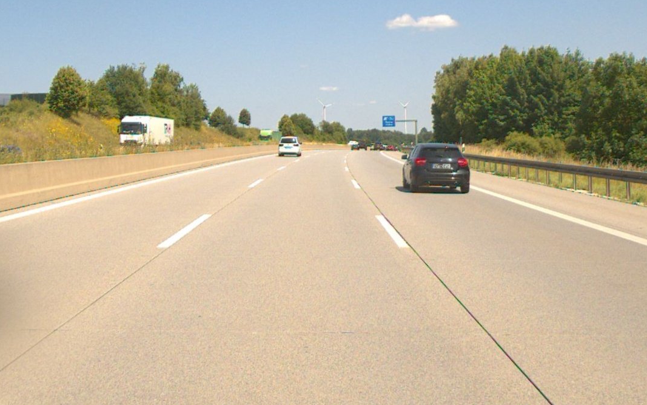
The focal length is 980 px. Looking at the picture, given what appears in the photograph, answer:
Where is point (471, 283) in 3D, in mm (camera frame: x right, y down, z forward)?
(1601, 828, 10675)

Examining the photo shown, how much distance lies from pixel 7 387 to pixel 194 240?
8.75m

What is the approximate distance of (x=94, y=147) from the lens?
3149cm

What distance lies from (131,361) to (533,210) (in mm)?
16223

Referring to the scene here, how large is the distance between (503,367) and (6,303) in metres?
4.69

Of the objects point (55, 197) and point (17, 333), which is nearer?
point (17, 333)

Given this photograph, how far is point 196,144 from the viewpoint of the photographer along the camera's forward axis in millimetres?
54513

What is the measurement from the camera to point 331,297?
31.6 ft

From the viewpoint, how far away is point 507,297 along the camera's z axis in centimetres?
975

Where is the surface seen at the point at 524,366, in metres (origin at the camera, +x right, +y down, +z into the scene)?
(1.39, 1.07, 6.84)

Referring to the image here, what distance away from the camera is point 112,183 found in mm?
30560

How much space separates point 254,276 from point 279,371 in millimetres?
4499

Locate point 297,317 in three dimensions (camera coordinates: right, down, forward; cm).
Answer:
(-22, 94, 853)

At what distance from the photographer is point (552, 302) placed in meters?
9.45

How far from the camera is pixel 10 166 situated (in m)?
21.0

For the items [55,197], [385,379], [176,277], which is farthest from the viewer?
[55,197]

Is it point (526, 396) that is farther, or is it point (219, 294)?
point (219, 294)

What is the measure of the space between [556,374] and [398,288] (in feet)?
12.2

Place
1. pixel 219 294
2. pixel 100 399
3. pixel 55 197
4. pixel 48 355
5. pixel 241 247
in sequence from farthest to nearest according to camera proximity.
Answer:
pixel 55 197
pixel 241 247
pixel 219 294
pixel 48 355
pixel 100 399

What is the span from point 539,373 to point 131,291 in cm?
473

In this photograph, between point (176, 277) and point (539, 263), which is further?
point (539, 263)

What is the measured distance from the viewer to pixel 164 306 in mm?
8989

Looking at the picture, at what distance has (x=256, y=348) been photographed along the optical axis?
7290 millimetres
